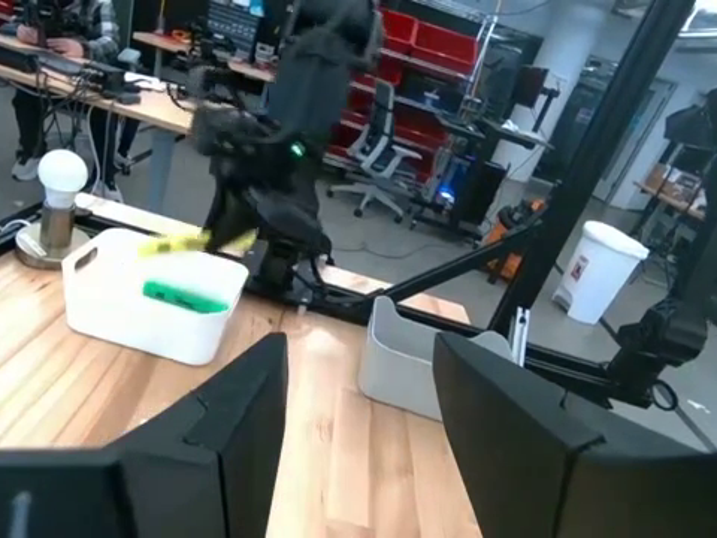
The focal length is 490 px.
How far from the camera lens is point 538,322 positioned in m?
3.118

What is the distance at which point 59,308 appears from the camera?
0.566m

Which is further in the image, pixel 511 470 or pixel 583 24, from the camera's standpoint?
pixel 583 24

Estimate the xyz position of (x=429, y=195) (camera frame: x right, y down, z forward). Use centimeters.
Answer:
(56.7, -59.9, 399.3)

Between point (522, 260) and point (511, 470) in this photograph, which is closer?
point (511, 470)

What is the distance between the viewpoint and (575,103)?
12.979ft

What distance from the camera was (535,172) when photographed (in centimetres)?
380.7

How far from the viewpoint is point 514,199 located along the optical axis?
3.888 m

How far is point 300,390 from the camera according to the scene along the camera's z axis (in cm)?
58.5

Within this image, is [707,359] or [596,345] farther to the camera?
[707,359]

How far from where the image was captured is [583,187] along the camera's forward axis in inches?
26.50

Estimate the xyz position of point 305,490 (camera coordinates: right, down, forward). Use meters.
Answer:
(-0.051, 0.213, 0.459)

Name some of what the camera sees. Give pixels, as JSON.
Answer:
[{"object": "green marker", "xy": [185, 296]}]

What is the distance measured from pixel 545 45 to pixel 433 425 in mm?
4276

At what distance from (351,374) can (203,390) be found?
58.9 centimetres

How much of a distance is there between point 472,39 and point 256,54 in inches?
68.54

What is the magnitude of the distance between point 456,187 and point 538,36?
56.23 inches

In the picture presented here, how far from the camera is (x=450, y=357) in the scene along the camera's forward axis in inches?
3.78
